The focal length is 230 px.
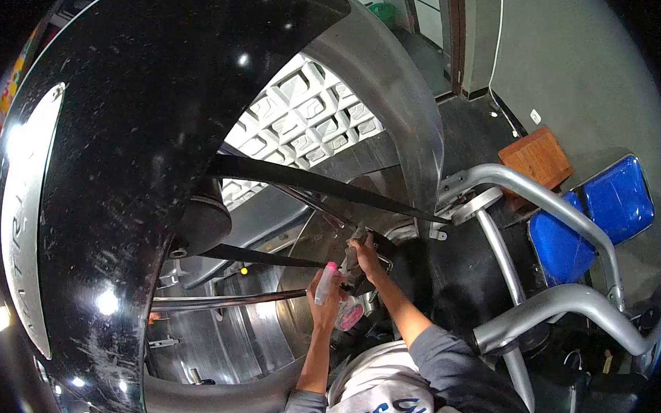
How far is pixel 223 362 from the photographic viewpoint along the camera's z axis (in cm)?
156.1

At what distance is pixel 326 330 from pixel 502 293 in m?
1.175

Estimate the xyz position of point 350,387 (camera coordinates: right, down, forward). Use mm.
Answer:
(45, 388, 383)

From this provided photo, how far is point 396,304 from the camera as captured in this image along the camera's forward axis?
1.443 feet

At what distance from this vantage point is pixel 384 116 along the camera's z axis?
0.278 m

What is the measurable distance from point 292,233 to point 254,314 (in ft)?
2.440

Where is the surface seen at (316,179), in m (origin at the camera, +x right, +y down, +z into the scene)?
(-0.015, -0.028, 0.235)

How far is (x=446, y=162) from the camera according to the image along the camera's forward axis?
1.381 meters

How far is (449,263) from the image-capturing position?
1.168 m

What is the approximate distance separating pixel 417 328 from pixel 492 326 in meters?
0.162

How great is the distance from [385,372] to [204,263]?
114.3 cm

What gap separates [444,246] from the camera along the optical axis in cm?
120.5

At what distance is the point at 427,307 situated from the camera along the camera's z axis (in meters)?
1.176

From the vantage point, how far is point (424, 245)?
4.136ft

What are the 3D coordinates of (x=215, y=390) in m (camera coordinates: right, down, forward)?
(-0.170, 0.265, 0.225)

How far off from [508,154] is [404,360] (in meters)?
1.064

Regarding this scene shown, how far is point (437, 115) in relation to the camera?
0.961ft
